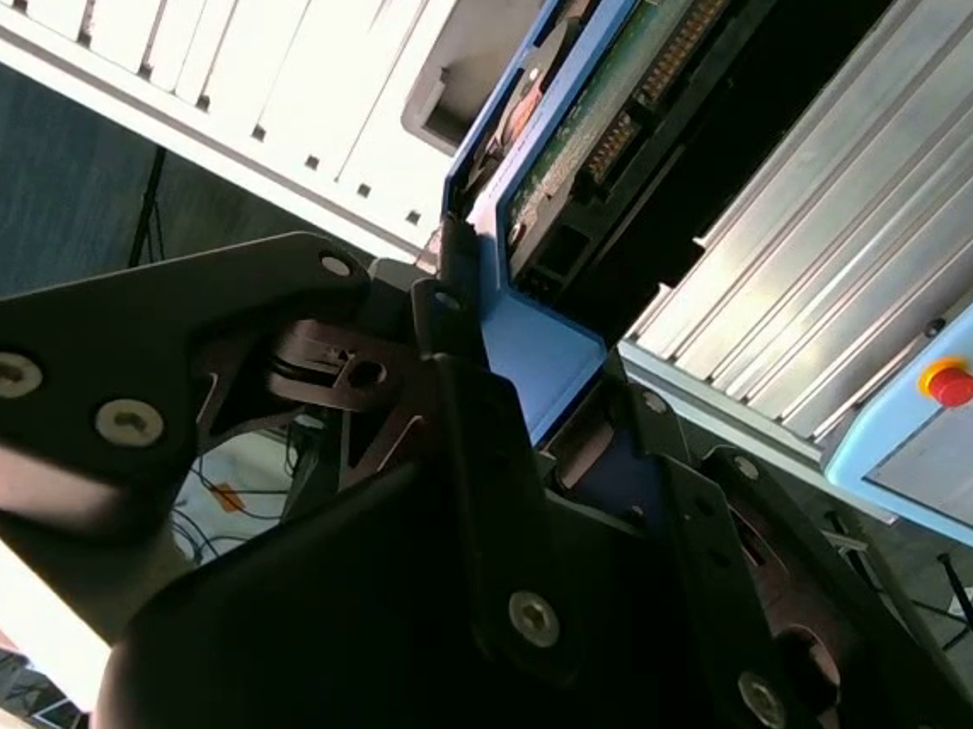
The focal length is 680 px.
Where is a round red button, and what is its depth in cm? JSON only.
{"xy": [955, 385], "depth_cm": 48.4}
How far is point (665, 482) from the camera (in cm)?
10.1
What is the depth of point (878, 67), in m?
0.428
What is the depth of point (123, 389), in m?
0.072
